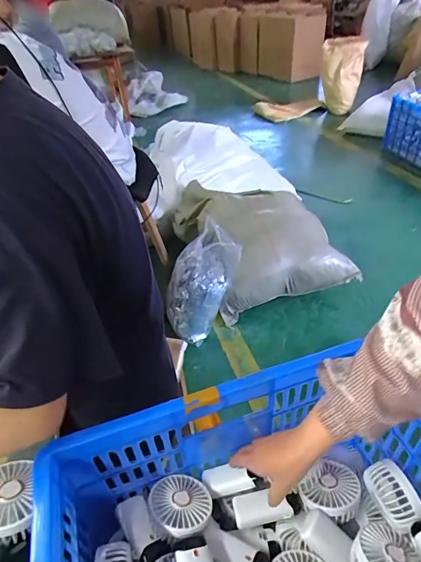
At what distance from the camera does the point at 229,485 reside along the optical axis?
0.530 meters

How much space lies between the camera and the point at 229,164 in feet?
7.045

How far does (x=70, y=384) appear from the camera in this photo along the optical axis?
41.7 cm

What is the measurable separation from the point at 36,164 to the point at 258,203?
1.356 metres

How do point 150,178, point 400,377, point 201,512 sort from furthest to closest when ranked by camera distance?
point 150,178
point 201,512
point 400,377

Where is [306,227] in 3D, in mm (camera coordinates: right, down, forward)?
(419, -229, 1643)

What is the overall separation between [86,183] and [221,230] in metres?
1.053

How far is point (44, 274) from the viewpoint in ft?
1.314

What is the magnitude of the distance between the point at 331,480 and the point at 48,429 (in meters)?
0.389

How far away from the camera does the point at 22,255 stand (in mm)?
389

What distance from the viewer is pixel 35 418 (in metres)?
0.390

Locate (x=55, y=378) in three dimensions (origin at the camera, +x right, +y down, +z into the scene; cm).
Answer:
(-16.5, 10.5, 39.8)

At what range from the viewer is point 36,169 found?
421 millimetres

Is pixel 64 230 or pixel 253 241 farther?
pixel 253 241

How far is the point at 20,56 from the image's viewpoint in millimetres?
1075

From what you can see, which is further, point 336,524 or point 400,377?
point 336,524

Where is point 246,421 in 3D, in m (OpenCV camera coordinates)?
(0.051, 0.200, 0.517)

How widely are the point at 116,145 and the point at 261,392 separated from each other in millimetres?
1066

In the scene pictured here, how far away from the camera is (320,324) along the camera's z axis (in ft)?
5.300

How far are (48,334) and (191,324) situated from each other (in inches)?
45.99

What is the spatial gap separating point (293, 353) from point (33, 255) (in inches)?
51.29

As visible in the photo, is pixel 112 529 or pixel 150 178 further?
pixel 150 178

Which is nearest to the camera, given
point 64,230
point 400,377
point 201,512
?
point 400,377
